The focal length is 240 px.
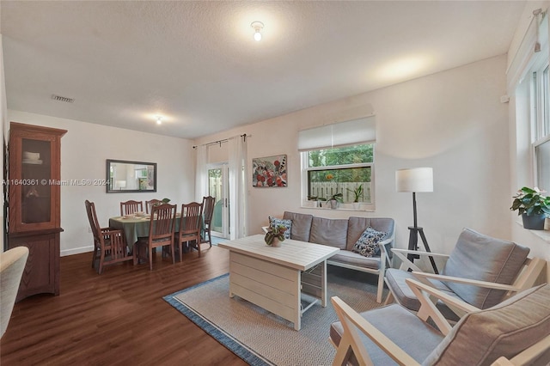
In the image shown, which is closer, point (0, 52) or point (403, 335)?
point (403, 335)

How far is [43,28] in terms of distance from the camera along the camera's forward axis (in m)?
1.97

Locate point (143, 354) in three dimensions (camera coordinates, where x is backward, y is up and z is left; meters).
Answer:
(-1.78, -1.30, 0.99)

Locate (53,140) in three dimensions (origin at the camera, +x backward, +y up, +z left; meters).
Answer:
(-2.76, 0.50, 2.60)

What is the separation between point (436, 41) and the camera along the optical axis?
7.26 ft

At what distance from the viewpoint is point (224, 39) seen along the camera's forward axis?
2.12m

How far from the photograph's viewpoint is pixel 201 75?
2.82m

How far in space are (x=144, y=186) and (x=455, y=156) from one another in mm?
5878

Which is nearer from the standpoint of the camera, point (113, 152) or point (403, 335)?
point (403, 335)

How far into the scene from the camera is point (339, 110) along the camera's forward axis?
3.70 metres

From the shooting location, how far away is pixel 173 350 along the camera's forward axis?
183cm

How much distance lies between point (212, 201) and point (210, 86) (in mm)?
2316

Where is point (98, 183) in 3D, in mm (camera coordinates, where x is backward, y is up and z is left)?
(-4809, -9, 3609)

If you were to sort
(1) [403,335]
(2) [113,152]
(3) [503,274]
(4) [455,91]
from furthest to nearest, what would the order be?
1. (2) [113,152]
2. (4) [455,91]
3. (3) [503,274]
4. (1) [403,335]

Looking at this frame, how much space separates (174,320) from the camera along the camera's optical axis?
7.30ft

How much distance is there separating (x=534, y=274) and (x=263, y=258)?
1916 millimetres

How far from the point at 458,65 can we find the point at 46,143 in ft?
15.8

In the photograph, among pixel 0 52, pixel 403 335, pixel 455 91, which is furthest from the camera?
pixel 455 91

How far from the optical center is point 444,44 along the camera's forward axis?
2.26 m

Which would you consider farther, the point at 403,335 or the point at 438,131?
the point at 438,131

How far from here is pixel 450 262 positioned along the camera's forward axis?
2141 mm

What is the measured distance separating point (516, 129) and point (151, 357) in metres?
3.72

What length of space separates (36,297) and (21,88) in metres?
2.66
